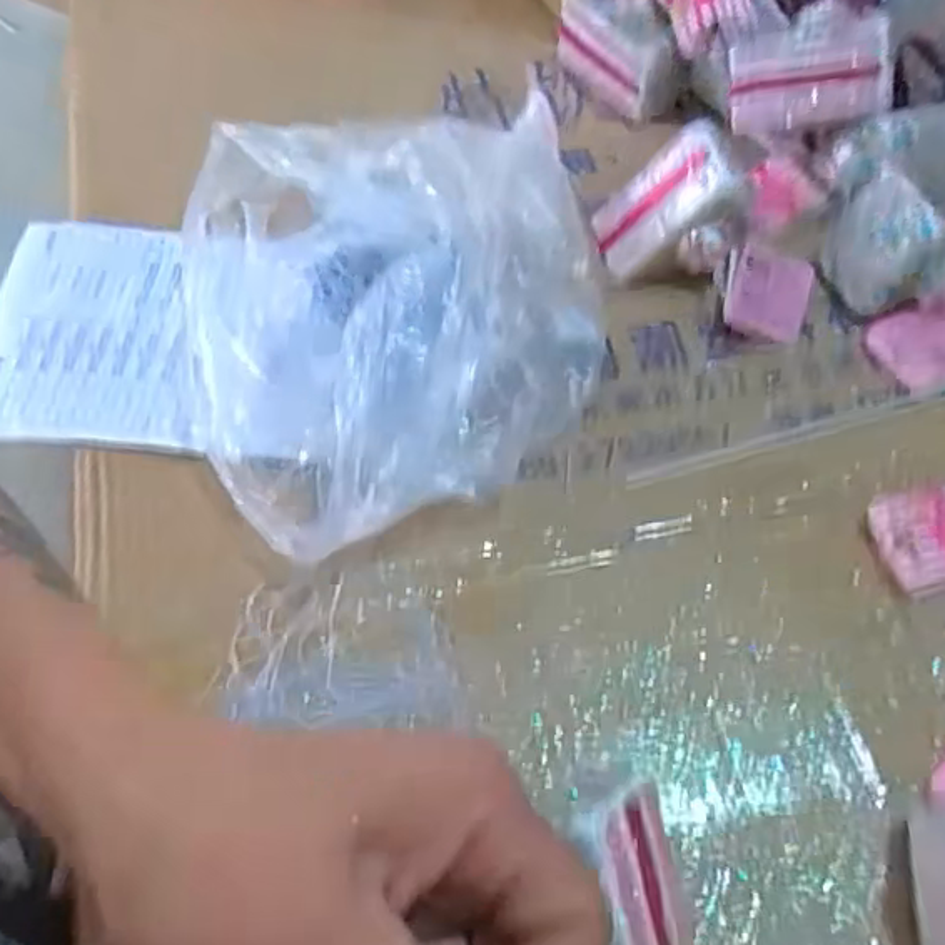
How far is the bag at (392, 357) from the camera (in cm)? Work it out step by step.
Opposite edges: (309, 124), (309, 564)
Physical size ≈ 23.3 cm
Size in pixels = 564 − 124 = 440 px
Focal length ≈ 980 px
Distance = focal length × physical size ÷ size in pixels = 980 × 23.3 ÷ 440 = 51.9 cm
